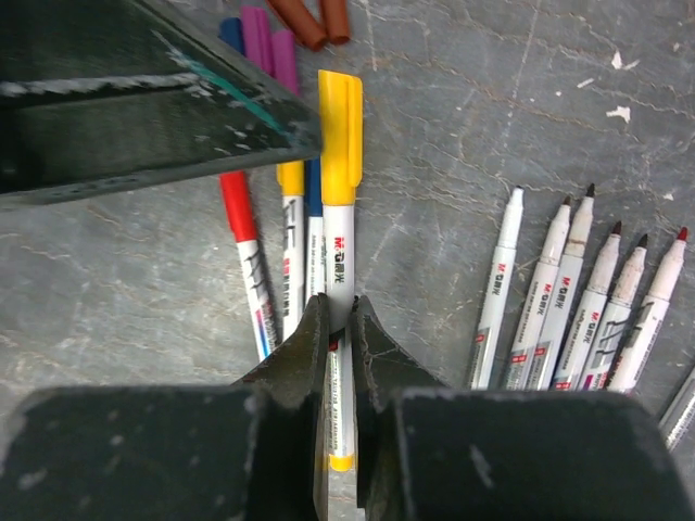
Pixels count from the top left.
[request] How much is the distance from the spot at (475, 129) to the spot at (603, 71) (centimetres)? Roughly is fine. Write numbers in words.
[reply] Seven centimetres
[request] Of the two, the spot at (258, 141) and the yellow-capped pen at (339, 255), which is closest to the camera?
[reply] The spot at (258, 141)
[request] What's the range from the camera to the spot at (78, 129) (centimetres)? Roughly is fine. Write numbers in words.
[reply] Ten centimetres
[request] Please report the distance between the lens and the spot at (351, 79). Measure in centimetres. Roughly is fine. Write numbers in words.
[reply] Twelve centimetres
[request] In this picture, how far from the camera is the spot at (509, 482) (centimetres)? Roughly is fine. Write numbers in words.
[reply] Three centimetres
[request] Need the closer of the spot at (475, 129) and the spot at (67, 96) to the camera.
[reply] The spot at (67, 96)
